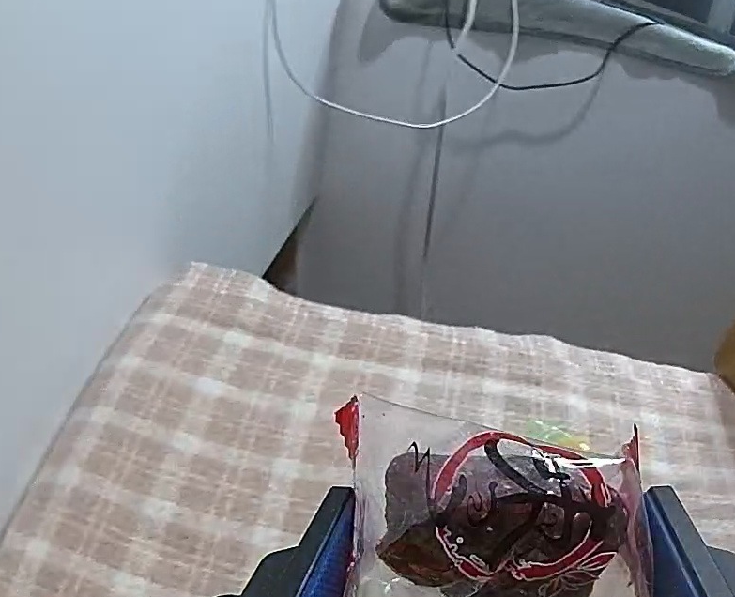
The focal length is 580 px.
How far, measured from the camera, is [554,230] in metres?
0.718

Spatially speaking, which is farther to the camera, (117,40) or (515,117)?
(515,117)

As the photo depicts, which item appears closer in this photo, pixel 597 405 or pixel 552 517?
pixel 552 517

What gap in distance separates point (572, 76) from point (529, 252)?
24.2 centimetres

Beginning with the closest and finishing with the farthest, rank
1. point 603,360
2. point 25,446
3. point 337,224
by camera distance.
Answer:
point 25,446
point 603,360
point 337,224

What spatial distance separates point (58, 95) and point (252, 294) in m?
0.171

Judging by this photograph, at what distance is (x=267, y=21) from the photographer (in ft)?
1.394

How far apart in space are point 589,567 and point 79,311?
0.271 metres

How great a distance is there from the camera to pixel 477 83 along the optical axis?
2.103ft

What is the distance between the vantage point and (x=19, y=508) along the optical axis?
0.722 ft

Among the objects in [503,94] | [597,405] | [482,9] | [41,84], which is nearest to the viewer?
[41,84]

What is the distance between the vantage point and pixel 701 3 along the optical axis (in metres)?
1.113

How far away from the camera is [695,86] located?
57.5 cm

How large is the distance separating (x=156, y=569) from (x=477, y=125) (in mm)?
603

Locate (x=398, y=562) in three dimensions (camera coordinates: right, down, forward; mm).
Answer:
(4, 45, 92)

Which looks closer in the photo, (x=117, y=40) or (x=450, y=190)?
(x=117, y=40)

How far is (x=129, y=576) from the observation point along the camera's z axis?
19.9 cm

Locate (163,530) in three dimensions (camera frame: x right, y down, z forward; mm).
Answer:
(-90, 93, 220)

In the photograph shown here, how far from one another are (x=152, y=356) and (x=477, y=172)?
51.0 cm

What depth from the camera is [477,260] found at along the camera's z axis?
764mm

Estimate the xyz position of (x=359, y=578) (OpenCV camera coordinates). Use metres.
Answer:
(-0.003, 0.053, 0.101)

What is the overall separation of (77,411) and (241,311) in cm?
11.3

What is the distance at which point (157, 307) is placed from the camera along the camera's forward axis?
0.330 meters
